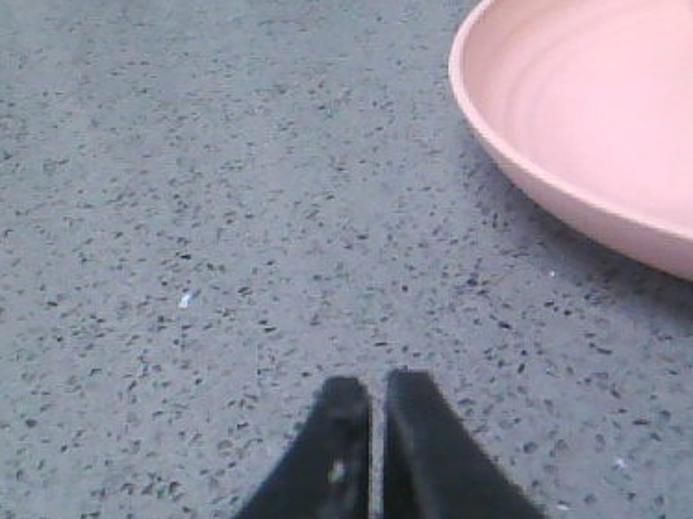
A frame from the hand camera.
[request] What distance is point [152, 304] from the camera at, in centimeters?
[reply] 22.3
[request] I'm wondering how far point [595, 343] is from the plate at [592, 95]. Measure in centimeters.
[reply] 10.6
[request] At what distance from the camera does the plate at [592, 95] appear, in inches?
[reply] 10.7
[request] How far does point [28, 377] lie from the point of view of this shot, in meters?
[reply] 0.207
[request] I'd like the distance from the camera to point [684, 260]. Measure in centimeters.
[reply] 18.2
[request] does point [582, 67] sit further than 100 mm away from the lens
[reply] Yes
